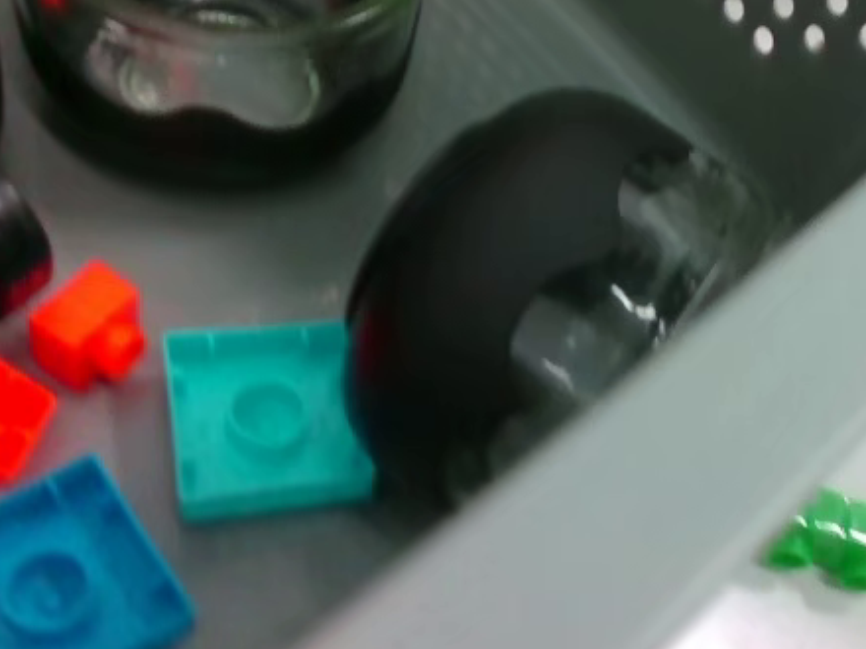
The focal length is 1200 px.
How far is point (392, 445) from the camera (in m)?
0.181
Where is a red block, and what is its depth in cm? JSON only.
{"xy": [87, 339], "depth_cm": 20.3}
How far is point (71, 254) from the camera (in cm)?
22.4
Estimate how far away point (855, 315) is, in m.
0.068
